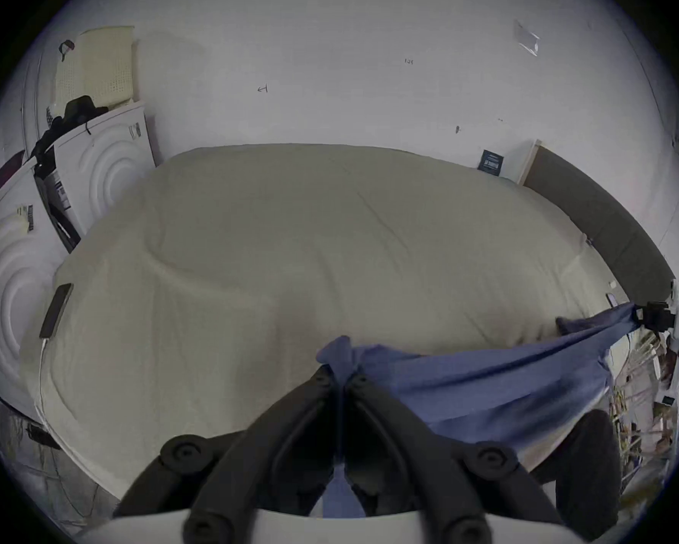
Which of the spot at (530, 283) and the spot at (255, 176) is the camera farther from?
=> The spot at (255, 176), I'd say.
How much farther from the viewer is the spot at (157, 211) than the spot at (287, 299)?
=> Around 13.2 centimeters, I think.
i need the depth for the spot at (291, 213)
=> Its depth is about 41.3 centimeters.
